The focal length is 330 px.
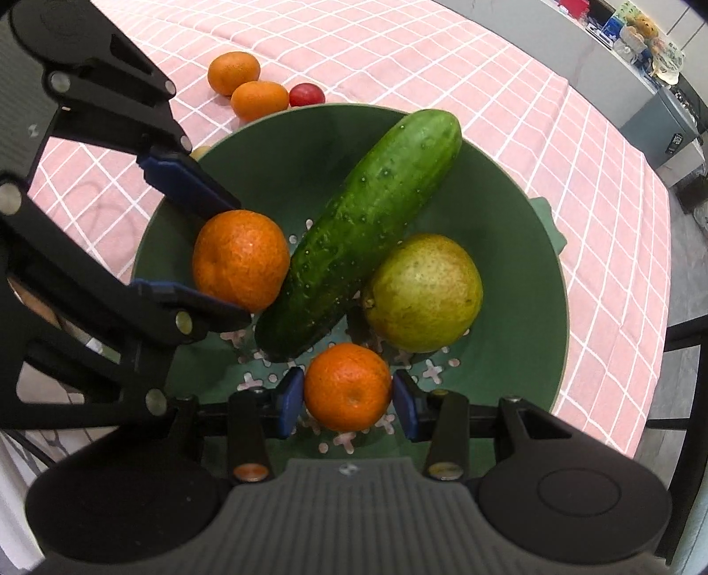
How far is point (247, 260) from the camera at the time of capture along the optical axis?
0.398 ft

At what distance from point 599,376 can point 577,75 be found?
1.503 meters

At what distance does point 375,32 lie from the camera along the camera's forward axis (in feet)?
0.946

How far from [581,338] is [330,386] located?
20.9cm

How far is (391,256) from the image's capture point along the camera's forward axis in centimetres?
15.3

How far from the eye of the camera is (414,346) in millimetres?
159

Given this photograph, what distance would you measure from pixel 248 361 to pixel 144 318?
113 millimetres

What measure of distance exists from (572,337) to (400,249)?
17.0cm

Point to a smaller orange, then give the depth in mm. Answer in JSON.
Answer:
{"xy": [348, 387], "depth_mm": 133}

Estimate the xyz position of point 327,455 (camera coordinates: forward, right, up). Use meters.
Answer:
(0.168, -0.012, -0.086)

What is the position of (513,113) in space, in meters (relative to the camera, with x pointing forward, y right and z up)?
(0.277, 0.173, 0.195)

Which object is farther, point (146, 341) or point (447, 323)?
point (447, 323)

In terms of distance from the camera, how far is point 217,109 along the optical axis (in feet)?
0.749

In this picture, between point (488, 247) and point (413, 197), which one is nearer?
point (413, 197)

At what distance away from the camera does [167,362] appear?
8.1 cm

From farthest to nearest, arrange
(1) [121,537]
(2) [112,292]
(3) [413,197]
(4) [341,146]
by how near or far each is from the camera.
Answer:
(4) [341,146] > (3) [413,197] > (2) [112,292] > (1) [121,537]

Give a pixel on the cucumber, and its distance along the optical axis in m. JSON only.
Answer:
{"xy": [367, 225], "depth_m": 0.137}

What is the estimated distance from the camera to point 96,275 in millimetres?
59

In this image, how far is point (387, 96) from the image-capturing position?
25.3 centimetres
